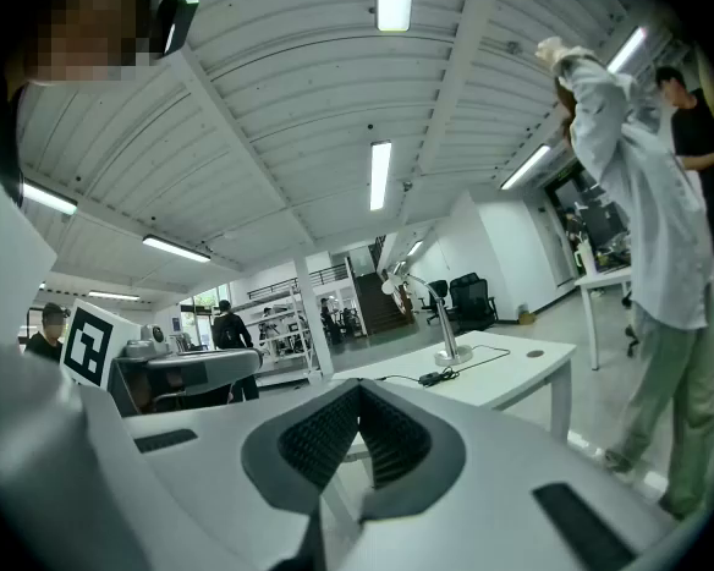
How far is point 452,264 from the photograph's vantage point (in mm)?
4353

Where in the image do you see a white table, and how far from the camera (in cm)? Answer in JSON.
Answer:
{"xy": [516, 369], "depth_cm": 39.0}

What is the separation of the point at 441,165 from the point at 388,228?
69.12 inches

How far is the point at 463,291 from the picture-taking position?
8.950ft

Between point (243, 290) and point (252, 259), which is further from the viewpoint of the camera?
point (243, 290)

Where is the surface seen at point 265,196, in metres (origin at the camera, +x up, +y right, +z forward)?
(1.230, -1.250, 2.265)

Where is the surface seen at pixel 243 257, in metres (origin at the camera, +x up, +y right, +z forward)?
(0.635, -2.516, 3.741)

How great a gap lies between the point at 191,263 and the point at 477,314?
5.451 meters

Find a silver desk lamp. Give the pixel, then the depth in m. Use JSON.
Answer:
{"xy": [449, 341], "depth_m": 0.646}

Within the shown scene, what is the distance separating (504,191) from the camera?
301.7 cm

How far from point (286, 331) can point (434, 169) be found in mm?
3983

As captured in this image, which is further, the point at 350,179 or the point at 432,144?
the point at 350,179

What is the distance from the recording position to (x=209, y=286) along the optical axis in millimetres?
4061

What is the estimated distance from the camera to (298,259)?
13.134ft

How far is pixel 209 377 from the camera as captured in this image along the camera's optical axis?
12.1cm

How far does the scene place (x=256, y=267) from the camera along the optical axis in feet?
13.176

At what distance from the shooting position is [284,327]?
3.578m

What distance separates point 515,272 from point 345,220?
337.5cm

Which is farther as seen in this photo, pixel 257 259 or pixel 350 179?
pixel 257 259
